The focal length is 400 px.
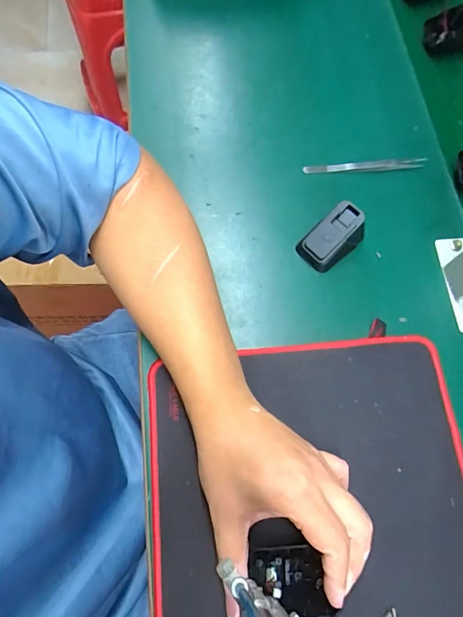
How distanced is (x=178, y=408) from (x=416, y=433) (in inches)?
8.26

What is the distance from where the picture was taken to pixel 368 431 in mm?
353

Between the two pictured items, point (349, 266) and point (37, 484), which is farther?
point (349, 266)

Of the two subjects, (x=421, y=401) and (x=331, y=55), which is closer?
(x=421, y=401)

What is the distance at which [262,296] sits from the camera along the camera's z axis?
1.306 ft

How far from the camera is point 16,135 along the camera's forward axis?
25.4cm

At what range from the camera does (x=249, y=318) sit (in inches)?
15.41

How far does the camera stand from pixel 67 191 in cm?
28.9

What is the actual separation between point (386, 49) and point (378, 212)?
221mm

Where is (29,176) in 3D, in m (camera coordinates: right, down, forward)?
(-0.134, -0.088, 0.266)

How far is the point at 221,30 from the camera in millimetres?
502

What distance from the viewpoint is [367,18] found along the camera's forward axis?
0.498 meters

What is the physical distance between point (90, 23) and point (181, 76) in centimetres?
65.4

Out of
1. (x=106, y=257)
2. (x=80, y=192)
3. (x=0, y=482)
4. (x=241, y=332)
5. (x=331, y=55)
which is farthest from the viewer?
(x=331, y=55)

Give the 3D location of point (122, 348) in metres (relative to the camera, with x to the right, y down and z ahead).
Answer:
(-0.141, 0.051, 0.520)

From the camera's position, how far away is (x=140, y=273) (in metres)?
0.324

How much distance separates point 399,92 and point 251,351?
35.1 centimetres

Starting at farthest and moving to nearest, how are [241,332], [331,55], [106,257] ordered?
[331,55], [241,332], [106,257]

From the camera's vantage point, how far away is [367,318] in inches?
15.19

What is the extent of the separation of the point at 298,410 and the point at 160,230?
7.74 inches

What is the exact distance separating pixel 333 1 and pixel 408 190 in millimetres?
285

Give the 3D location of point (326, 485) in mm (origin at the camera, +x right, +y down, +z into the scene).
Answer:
(66, 123, 279)

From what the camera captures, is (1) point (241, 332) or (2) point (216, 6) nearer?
(1) point (241, 332)
